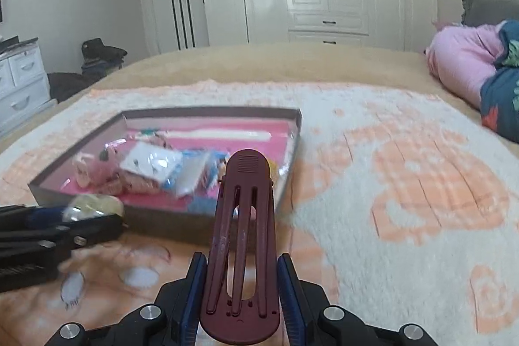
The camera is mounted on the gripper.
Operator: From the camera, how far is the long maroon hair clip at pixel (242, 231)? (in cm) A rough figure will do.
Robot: Roughly 12 centimeters
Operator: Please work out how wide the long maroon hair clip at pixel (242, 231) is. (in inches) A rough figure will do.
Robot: Roughly 1 inch
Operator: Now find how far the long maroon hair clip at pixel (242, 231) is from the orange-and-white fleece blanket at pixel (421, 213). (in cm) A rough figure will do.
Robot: Roughly 19 centimeters
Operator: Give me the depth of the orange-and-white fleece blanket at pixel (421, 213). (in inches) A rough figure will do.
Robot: Roughly 9 inches
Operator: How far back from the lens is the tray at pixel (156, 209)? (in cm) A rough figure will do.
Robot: Roughly 21 centimeters
